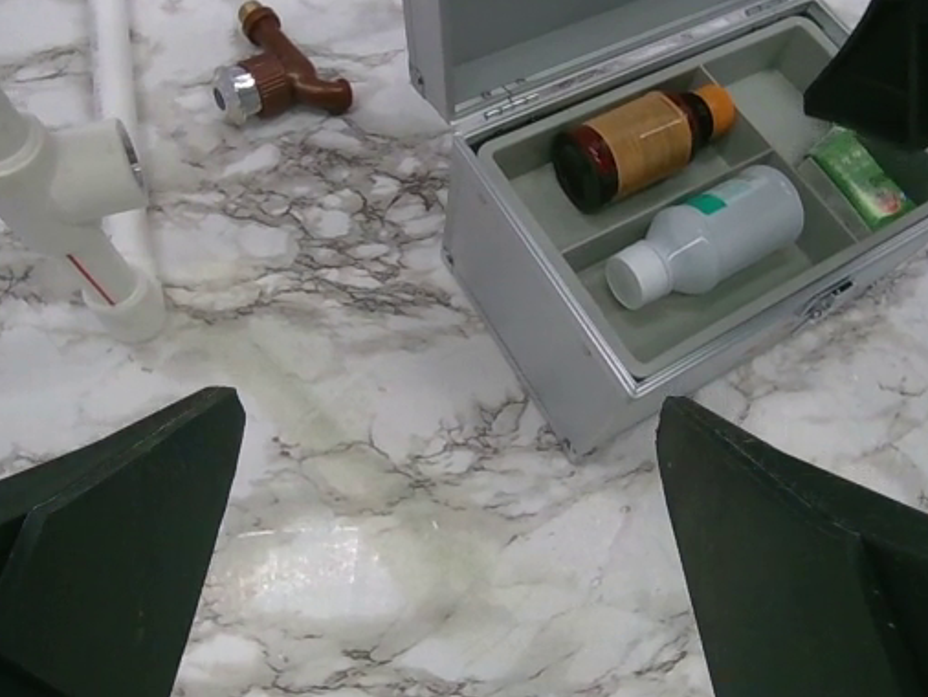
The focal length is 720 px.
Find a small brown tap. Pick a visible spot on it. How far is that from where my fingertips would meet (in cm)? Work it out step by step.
Where the fingertips would meet: at (441, 415), depth ~ 14.9 cm
Small brown tap: at (277, 77), depth ~ 47.7 cm
Ahead = object depth - fingertip depth = 47.7 - 14.9 = 32.8 cm
Right of the fingertips ~ -12.3 cm
Down from the fingertips ~ -18.3 cm
Distance = sqrt(ahead**2 + right**2 + down**2) = sqrt(32.8**2 + (-12.3)**2 + (-18.3)**2) = 39.5 cm
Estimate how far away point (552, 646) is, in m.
0.37
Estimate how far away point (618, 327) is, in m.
0.36
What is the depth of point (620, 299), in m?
0.36
